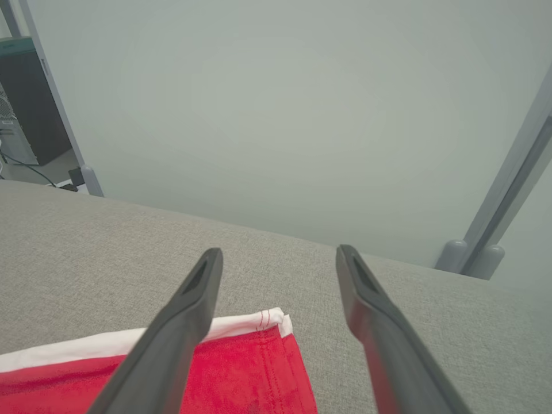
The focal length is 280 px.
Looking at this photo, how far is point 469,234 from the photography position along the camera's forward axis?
551mm

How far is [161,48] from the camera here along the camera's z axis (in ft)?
1.885

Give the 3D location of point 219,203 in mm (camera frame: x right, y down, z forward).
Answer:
(-143, -9, 716)

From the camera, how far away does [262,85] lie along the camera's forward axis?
549 mm

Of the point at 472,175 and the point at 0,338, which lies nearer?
the point at 0,338

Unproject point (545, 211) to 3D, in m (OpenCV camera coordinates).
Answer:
(0.482, 0.007, 0.494)

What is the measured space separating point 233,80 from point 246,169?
18.0cm

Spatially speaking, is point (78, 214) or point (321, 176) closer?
point (78, 214)

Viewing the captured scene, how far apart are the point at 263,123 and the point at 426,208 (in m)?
0.362

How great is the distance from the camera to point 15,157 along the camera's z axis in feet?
3.867

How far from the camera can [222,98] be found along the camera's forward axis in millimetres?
584

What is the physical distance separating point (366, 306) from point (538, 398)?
0.237 meters

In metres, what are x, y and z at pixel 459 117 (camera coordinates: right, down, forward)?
(0.301, -0.147, 0.474)

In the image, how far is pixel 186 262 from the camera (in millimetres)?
341

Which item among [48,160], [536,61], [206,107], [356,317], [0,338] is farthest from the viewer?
[48,160]

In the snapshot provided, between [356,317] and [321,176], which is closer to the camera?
[356,317]

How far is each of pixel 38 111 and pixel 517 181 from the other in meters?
1.631

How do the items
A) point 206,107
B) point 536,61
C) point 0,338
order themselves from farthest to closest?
1. point 206,107
2. point 536,61
3. point 0,338

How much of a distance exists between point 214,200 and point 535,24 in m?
0.655

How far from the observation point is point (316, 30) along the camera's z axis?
48.1 cm

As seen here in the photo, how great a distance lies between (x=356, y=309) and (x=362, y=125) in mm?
492

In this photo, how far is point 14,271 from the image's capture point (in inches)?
12.59

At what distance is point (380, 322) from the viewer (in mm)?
76
